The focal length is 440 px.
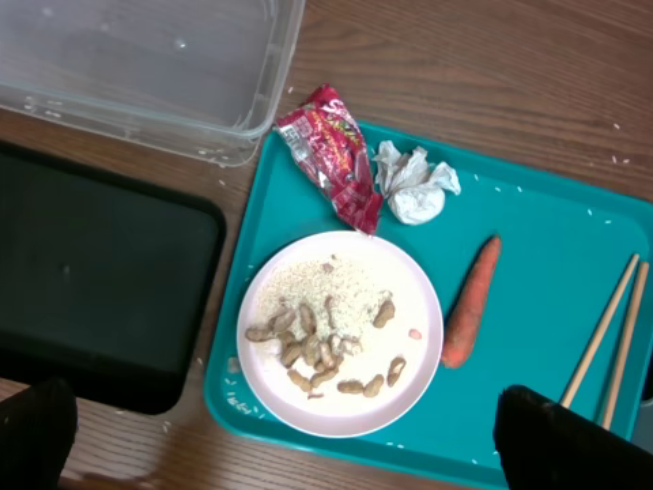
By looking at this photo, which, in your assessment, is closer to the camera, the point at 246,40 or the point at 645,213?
the point at 246,40

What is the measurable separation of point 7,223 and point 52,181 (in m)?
0.055

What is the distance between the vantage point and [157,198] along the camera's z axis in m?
0.388

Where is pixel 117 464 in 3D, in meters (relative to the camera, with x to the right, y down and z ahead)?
(-0.193, 0.203, 0.388)

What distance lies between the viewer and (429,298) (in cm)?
41.0

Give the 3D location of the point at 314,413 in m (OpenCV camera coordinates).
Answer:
(-0.011, 0.154, 0.405)

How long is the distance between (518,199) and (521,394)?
1.279 feet

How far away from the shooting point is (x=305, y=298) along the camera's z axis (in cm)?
39.7

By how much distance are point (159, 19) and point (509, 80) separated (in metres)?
0.336

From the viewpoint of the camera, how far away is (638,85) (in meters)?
0.467

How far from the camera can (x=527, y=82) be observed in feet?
1.470

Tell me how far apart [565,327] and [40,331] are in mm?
497

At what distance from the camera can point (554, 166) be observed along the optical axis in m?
0.453

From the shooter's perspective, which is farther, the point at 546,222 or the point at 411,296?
the point at 546,222

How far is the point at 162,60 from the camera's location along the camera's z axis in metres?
0.388

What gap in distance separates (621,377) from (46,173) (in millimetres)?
579

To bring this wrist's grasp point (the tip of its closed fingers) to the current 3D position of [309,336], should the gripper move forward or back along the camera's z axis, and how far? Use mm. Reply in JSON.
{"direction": "forward", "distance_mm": 299}

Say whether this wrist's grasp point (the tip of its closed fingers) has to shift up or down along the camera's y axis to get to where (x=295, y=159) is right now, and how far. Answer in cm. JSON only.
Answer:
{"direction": "up", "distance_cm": 10.8}

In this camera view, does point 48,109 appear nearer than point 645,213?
Yes

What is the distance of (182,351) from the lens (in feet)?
1.291

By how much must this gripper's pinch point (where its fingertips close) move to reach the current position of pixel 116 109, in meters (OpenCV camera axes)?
(-0.136, -0.128, 0.199)

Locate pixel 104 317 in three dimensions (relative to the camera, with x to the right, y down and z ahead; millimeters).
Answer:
(-201, 66, 382)

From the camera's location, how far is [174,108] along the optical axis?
15.33 inches

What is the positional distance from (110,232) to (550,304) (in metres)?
0.424

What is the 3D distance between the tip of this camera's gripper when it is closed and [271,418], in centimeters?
34.1
